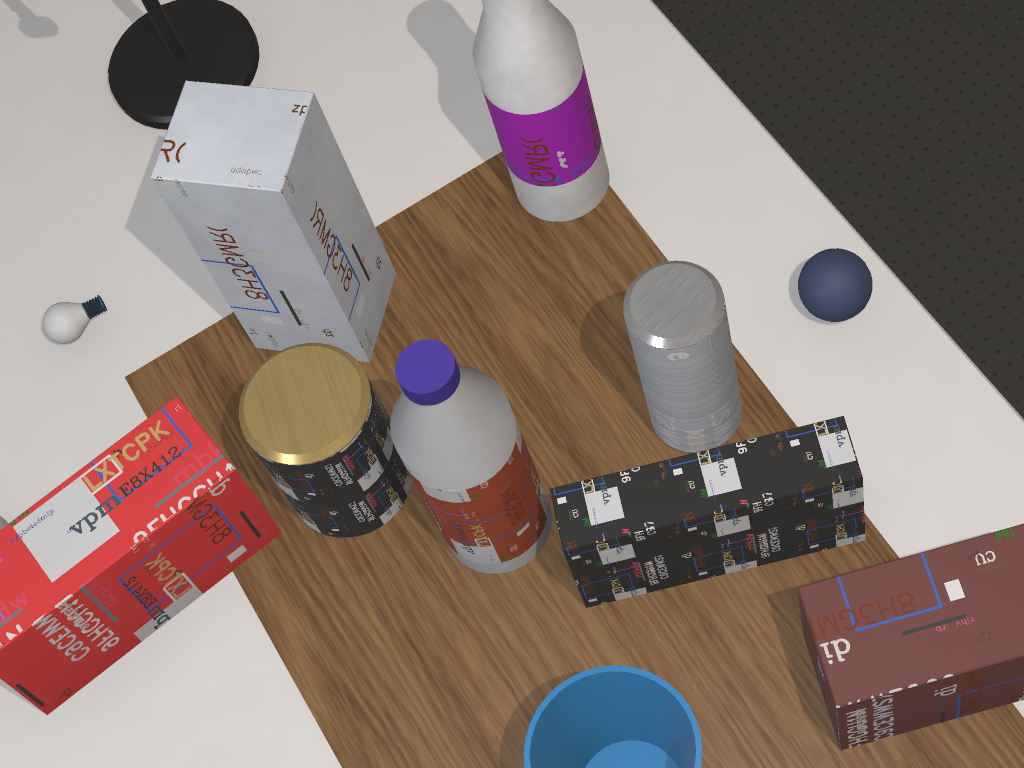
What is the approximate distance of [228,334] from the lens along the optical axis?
119.3 centimetres

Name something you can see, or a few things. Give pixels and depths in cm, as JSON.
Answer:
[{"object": "can", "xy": [684, 355], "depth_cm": 99.1}]

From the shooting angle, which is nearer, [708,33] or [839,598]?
[839,598]

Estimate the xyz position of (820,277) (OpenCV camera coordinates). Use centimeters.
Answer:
(17.6, -6.1, 109.1)

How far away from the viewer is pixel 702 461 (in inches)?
39.42

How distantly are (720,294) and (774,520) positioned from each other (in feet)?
0.405

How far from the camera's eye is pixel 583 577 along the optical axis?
1028 millimetres

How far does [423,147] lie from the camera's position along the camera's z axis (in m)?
1.233

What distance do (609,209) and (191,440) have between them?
0.998 ft

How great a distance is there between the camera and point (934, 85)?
1957mm

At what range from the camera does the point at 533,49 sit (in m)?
1.050

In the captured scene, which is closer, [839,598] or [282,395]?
[839,598]

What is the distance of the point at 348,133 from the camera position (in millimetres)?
1249

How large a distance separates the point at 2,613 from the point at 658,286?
0.393m

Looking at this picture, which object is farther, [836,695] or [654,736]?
[654,736]

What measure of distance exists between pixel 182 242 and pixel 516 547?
0.330m

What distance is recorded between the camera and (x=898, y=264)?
6.134ft

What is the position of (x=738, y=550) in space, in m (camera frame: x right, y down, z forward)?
(0.123, 0.090, 1.035)
